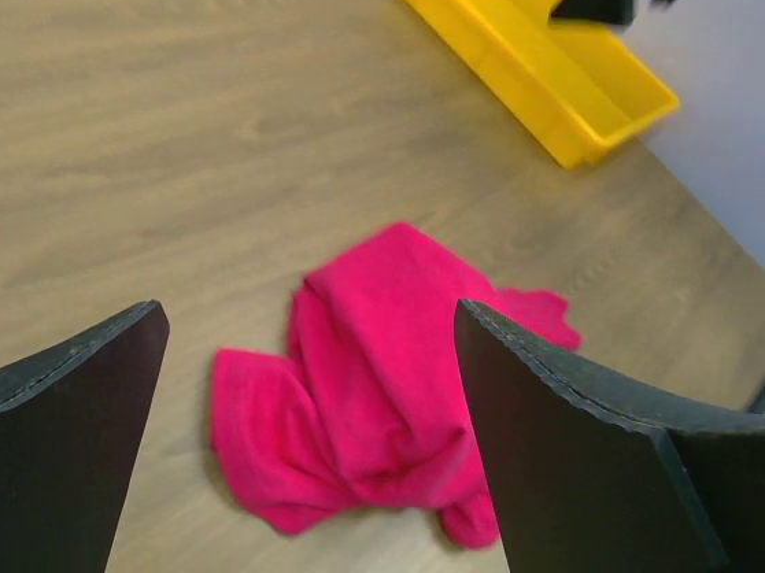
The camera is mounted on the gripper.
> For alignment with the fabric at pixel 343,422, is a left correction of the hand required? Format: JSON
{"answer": false}
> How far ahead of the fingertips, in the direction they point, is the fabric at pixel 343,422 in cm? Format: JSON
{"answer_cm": 4}
